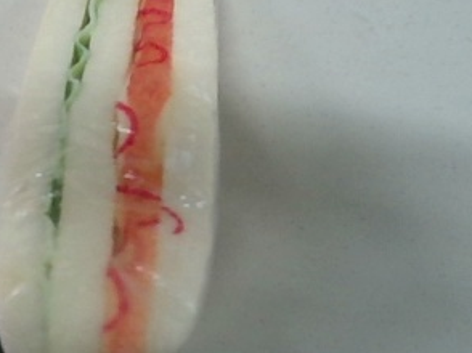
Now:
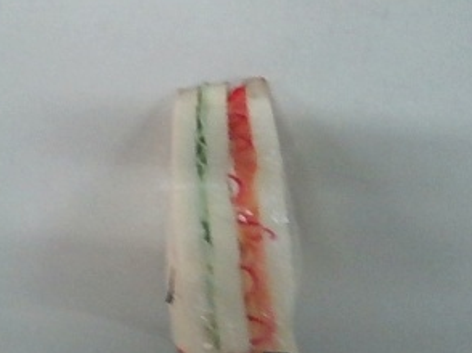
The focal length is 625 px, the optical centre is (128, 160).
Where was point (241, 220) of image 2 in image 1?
[125, 185]
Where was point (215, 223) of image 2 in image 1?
[76, 186]
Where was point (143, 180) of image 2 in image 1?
[0, 115]
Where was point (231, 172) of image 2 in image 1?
[124, 100]
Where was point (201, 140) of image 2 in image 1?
[83, 42]
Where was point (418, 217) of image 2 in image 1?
[434, 220]
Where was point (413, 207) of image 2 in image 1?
[428, 204]
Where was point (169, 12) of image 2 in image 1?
out of view
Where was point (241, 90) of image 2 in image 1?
out of view
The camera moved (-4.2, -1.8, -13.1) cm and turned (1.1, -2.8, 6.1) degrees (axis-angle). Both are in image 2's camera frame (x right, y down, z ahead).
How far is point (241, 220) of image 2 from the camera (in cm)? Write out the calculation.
Same point in image 1: (125, 185)
Lens distortion: small
Corrected for the turn = (125, 185) rotated by (-1.1, 2.8, -6.1) degrees = (159, 196)
Disparity in x = 159 - 241 = -82 px
Pixels from centre = 159 - 128 = 31 px
Depth = (focal length * move right - pixels from centre * move ahead) / disparity = (625 * (-4.2) - 31 * (-13.1)) / (-82) = (-2625 - (-406.1)) / (-82) = -2218.9 / (-82) = 27.1 cm
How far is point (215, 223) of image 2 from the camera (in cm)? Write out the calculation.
Same point in image 1: (76, 186)
Lens distortion: small
Corrected for the turn = (76, 186) rotated by (-1.1, 2.8, -6.1) degrees = (110, 202)
Disparity in x = 110 - 215 = -105 px
Pixels from centre = 110 - 128 = -18 px
Depth = (focal length * move right - pixels from centre * move ahead) / disparity = (625 * (-4.2) - (-18) * (-13.1)) / (-105) = (-2625 - 235.8) / (-105) = -2860.8 / (-105) = 27.2 cm
